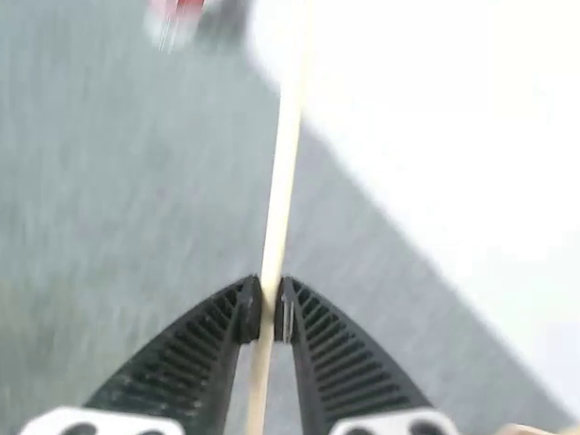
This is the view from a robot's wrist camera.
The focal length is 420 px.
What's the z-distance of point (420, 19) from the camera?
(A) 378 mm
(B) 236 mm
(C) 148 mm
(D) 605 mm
(A) 378 mm
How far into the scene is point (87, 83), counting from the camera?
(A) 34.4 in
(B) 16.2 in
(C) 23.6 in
(B) 16.2 in
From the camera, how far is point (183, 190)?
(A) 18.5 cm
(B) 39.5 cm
(B) 39.5 cm
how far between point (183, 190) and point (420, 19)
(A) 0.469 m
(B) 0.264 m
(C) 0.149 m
(B) 0.264 m
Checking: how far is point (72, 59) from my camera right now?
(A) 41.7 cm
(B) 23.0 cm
(A) 41.7 cm
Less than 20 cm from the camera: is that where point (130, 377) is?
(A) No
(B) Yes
(B) Yes
